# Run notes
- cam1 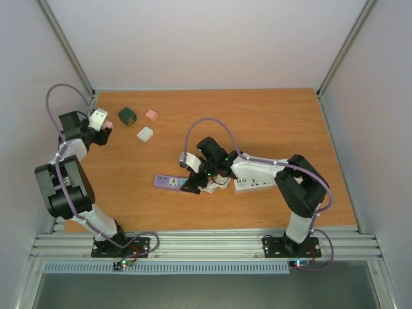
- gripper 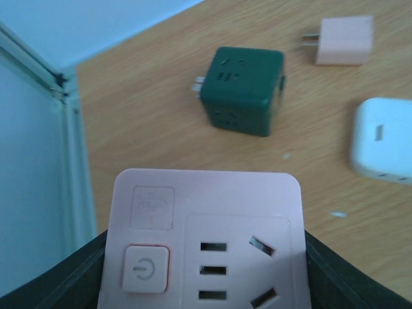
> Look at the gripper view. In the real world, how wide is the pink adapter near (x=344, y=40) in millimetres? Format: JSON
{"value_mm": 42}
